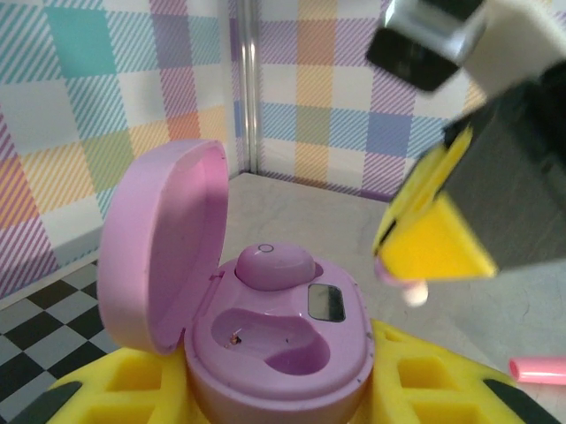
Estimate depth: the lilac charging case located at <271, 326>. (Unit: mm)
76
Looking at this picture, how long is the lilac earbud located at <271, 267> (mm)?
21
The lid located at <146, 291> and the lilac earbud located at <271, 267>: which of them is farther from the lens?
lilac earbud
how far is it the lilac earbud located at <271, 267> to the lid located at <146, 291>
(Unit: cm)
4.0
